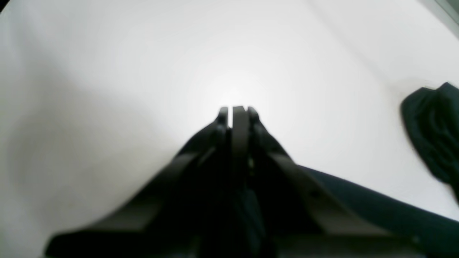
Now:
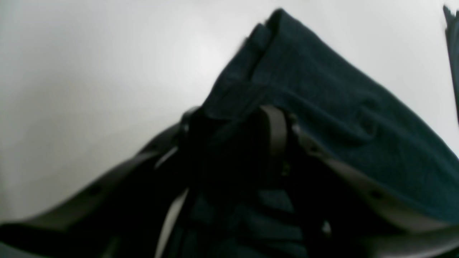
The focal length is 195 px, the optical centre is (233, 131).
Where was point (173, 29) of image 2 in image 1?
out of view
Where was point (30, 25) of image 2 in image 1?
out of view
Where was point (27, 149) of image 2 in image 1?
out of view
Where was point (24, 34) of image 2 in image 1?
out of view
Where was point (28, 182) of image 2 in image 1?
out of view
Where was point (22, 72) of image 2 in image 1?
out of view
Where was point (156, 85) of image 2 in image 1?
out of view
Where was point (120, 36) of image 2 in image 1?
out of view
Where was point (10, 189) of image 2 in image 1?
out of view
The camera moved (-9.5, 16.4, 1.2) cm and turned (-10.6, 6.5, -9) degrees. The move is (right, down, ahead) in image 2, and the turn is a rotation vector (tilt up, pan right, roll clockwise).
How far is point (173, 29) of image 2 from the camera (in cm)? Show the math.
In image 1: out of view, so can't triangulate
Depth by eye ≈ 11.2 cm
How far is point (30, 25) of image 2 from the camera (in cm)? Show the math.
In image 1: out of view, so can't triangulate
Depth by eye ≈ 8.9 cm
